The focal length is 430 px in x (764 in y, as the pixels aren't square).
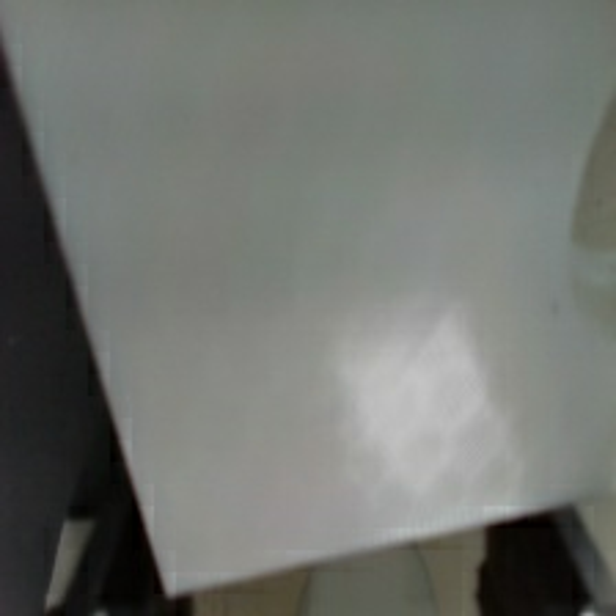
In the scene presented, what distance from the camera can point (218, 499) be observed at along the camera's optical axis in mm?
52

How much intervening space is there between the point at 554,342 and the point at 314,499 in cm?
3.0

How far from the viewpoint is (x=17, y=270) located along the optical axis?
74 mm

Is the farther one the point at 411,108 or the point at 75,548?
the point at 75,548

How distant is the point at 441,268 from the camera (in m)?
0.04

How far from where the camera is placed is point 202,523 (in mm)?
54

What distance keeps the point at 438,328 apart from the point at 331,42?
2.1cm

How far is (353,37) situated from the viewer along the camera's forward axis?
3.5cm

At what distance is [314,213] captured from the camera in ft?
0.13

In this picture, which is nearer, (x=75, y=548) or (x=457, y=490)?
(x=457, y=490)

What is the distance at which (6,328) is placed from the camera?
7.8cm

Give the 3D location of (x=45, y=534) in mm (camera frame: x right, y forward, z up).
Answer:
(-61, 100, -30)

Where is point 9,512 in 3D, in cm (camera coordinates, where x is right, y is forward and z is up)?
(-6.7, 9.6, -2.6)

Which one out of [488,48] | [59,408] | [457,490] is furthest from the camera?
[59,408]

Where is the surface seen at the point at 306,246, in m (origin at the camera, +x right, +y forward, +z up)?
(-0.001, 0.041, 0.003)

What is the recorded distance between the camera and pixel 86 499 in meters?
0.10

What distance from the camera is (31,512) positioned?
97 millimetres

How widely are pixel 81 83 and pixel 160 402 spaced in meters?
0.02

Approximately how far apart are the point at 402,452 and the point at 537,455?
18mm

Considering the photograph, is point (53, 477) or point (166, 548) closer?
point (166, 548)

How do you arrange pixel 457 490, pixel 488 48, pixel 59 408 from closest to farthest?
pixel 488 48 → pixel 457 490 → pixel 59 408
